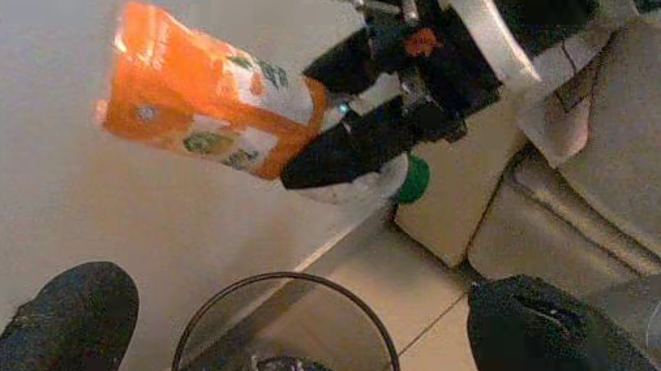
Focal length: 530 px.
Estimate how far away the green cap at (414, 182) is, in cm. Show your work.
True span ≈ 2.6 cm
Opposite edges: (409, 204), (422, 157)
Span in pixels = √((422 − 409)² + (204 − 157)²) = 49 px
Depth = focal length × true span / span in pixels = 530 × 2.6 / 49 = 28.1 cm
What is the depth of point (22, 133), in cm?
37.6
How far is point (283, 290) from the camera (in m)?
0.754
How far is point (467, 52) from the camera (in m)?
0.192
